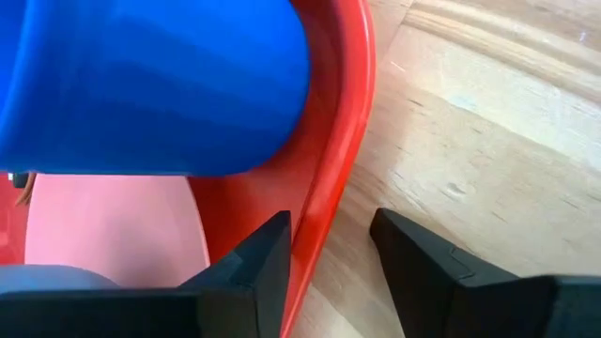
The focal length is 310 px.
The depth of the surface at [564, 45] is 8.0 cm.
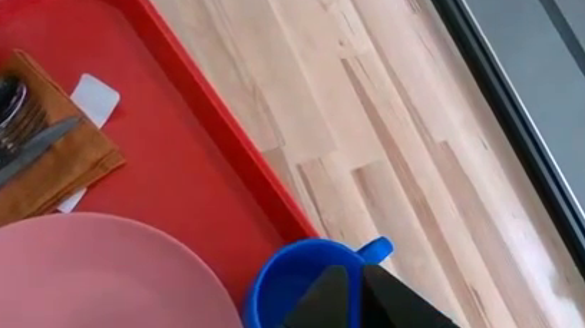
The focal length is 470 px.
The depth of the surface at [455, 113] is 48.9 cm.
